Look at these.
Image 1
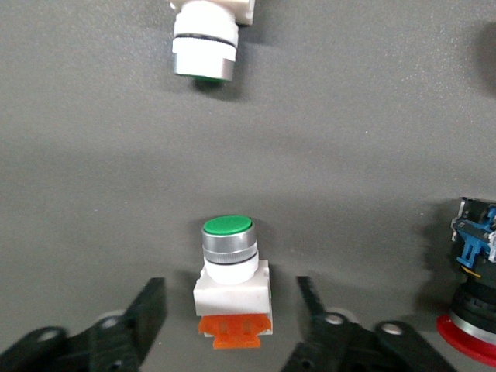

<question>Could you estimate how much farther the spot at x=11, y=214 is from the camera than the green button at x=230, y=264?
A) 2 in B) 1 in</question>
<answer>B) 1 in</answer>
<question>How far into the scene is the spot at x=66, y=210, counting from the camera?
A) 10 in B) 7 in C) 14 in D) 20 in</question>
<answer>B) 7 in</answer>
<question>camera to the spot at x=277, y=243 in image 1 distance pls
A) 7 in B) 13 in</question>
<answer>A) 7 in</answer>
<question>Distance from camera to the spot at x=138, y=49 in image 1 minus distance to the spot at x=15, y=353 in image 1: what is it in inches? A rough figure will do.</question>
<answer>2 in</answer>
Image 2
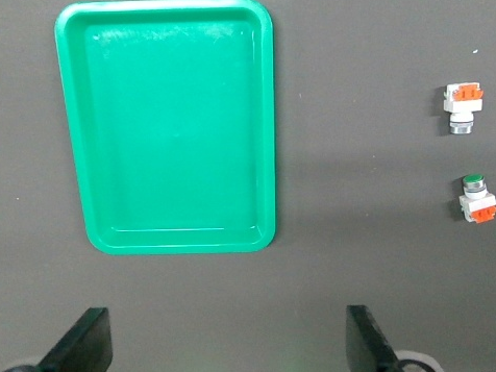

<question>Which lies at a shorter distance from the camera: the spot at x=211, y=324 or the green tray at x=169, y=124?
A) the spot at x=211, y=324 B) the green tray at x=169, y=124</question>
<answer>B) the green tray at x=169, y=124</answer>
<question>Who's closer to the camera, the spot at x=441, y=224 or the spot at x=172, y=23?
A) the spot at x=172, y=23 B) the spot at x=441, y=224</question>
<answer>A) the spot at x=172, y=23</answer>
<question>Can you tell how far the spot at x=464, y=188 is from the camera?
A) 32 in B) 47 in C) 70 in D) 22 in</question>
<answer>D) 22 in</answer>
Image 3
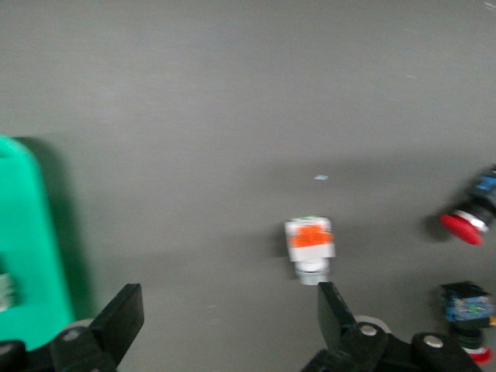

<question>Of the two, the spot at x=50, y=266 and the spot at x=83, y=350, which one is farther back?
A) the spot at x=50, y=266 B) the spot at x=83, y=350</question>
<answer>A) the spot at x=50, y=266</answer>
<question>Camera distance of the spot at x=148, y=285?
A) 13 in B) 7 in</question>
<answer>A) 13 in</answer>
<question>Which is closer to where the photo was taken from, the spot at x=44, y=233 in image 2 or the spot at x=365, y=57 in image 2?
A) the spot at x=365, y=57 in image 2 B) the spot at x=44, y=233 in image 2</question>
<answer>A) the spot at x=365, y=57 in image 2</answer>
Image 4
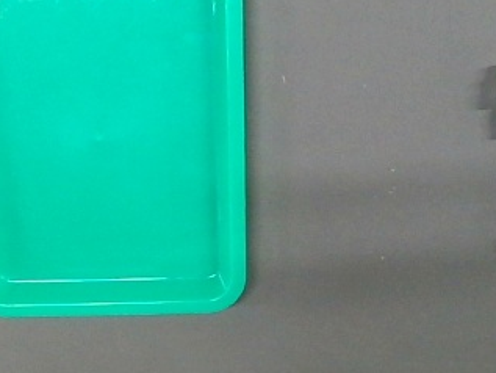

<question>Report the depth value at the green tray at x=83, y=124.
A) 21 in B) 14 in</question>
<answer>A) 21 in</answer>
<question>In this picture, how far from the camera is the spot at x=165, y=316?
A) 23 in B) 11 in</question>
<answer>A) 23 in</answer>
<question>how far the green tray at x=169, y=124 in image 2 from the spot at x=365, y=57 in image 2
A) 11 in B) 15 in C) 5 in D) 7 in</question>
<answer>A) 11 in</answer>
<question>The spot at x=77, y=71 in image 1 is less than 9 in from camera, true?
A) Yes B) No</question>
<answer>A) Yes</answer>
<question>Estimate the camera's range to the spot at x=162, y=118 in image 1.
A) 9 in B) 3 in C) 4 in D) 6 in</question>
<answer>D) 6 in</answer>
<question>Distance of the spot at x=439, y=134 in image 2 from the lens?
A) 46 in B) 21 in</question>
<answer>B) 21 in</answer>
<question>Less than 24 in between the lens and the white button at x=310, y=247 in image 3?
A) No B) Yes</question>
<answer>B) Yes</answer>
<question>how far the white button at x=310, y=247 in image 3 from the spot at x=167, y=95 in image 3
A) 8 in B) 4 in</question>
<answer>A) 8 in</answer>
